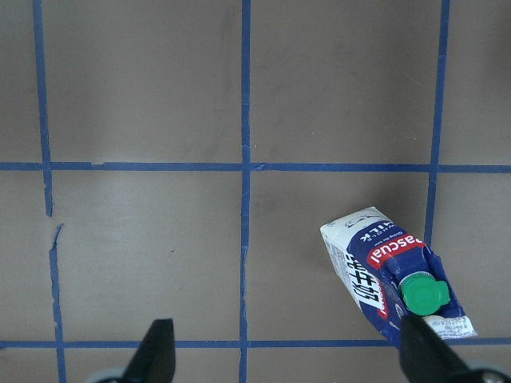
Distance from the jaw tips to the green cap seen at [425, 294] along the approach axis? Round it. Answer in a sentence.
Measured along the approach axis, the fingertips are short of the green cap seen at [425, 294] by 13 cm.
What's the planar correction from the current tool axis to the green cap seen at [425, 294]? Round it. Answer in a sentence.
It's 12 cm right and 4 cm down in the gripper's frame.
